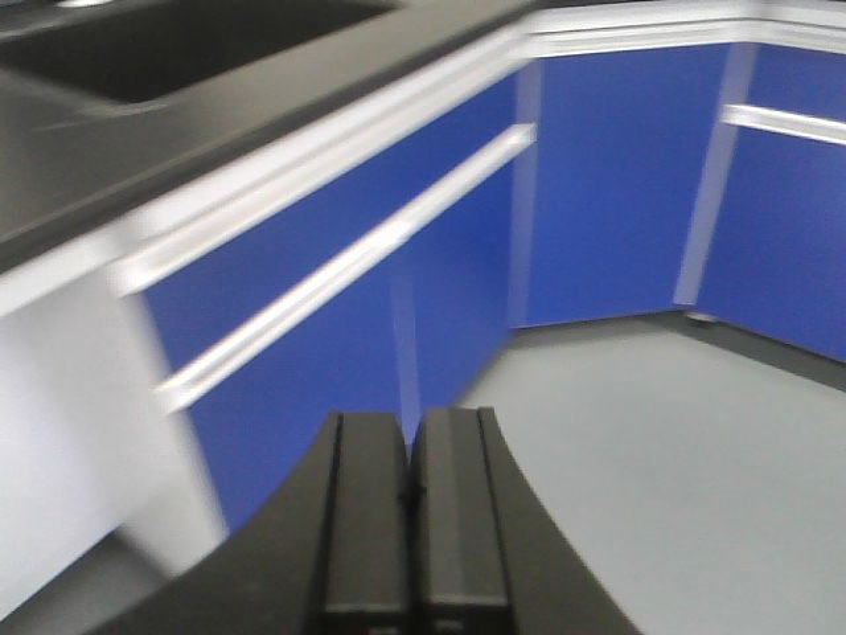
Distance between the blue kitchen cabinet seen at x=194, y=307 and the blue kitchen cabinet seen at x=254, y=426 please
about 7.2 inches
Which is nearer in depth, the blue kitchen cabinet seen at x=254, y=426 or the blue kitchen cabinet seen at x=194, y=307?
the blue kitchen cabinet seen at x=194, y=307
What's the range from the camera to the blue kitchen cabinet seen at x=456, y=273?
about 38.9 inches
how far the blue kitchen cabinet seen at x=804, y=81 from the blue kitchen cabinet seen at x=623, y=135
about 11.7 inches
